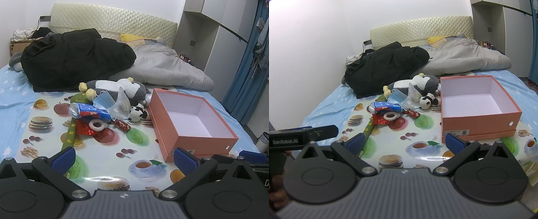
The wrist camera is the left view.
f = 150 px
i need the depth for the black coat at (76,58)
0.741 m

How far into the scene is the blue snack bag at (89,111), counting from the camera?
0.513 m

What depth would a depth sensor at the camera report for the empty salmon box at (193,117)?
0.809 m

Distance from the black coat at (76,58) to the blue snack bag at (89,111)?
0.392 m

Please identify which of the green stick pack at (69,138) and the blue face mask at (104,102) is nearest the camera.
the green stick pack

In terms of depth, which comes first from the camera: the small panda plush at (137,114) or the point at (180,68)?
the small panda plush at (137,114)

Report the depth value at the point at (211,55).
1.903 m

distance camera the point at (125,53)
0.820 m

